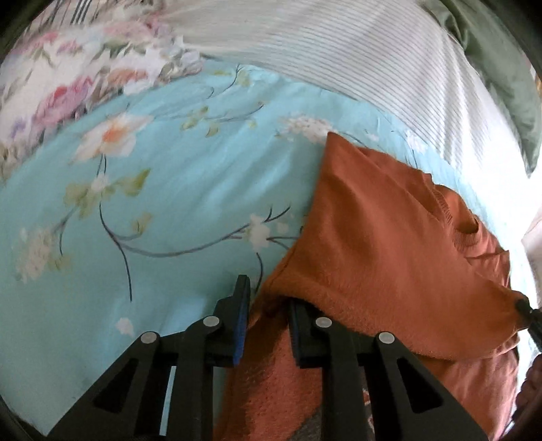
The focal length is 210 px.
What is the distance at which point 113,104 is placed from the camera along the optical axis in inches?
7.51

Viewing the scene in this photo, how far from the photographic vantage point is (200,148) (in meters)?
0.175

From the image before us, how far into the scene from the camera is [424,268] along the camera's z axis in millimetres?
142

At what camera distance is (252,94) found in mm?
246

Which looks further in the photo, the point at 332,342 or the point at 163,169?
the point at 163,169

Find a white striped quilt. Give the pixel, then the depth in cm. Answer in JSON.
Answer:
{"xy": [355, 58], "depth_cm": 25.0}

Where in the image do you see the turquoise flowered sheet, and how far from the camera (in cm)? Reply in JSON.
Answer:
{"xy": [152, 203], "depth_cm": 13.5}

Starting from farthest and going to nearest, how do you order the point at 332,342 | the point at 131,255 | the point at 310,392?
the point at 131,255, the point at 310,392, the point at 332,342

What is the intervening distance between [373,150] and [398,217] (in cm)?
11.1

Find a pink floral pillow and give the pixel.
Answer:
(67, 78)

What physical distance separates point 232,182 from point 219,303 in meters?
0.099

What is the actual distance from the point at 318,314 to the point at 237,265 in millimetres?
57

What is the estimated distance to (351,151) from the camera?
19.4cm

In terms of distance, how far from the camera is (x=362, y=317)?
10.4 centimetres

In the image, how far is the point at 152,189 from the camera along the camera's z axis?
14.2cm

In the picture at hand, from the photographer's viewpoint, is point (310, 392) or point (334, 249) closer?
point (310, 392)

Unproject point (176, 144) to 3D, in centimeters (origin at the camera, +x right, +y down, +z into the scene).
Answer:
(-8.6, -7.8, 17.3)

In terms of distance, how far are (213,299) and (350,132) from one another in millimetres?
265

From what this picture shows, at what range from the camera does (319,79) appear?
301mm

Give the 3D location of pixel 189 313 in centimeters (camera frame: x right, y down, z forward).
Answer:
(-4.2, 4.7, 10.2)

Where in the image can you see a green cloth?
(502,67)
